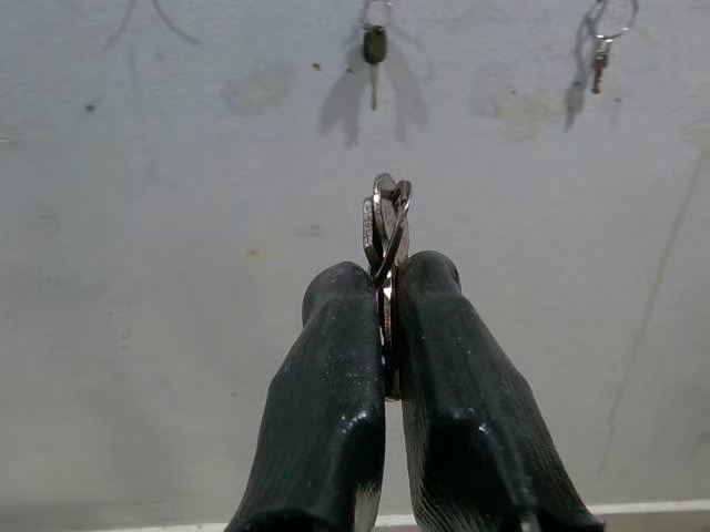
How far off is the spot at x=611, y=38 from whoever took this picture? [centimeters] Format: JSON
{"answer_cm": 45.1}
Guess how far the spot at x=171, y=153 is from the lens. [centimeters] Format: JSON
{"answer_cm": 48.7}
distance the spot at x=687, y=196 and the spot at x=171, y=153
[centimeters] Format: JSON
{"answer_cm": 59.4}
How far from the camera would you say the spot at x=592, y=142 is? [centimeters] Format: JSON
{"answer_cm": 50.0}
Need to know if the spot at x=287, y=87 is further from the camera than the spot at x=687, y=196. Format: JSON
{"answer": false}
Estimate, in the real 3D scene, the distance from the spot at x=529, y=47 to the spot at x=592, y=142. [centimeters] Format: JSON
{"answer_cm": 13.0}
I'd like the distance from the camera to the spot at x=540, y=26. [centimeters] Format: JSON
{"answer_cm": 44.6}
